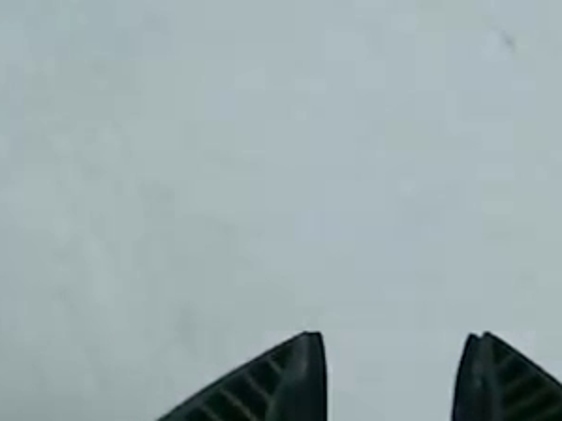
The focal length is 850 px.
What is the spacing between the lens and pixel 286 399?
0.388 feet

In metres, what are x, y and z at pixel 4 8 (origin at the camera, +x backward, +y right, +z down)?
(-0.299, -0.093, -0.068)

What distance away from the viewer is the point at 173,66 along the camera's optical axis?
28.8cm

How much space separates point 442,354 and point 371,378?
2.2 centimetres

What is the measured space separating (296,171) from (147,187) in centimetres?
4.6

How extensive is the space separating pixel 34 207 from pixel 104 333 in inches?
1.85

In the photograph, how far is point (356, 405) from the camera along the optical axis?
0.240 m

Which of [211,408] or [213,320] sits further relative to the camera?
[213,320]

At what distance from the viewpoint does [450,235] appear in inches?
10.30

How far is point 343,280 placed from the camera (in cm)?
25.6

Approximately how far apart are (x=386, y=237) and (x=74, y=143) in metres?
0.103

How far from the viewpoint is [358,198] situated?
0.876 feet

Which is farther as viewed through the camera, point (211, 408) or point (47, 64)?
point (47, 64)

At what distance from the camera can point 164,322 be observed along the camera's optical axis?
0.825 ft

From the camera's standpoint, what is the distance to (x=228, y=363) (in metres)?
0.246

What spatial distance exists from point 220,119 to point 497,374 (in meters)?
0.178

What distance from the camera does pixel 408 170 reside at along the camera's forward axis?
0.271 meters

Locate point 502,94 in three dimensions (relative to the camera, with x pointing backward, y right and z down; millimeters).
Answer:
(-282, 74, -39)

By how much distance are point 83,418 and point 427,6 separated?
0.176m

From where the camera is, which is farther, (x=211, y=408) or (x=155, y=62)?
(x=155, y=62)

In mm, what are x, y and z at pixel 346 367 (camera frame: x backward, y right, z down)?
(-245, 19, 45)
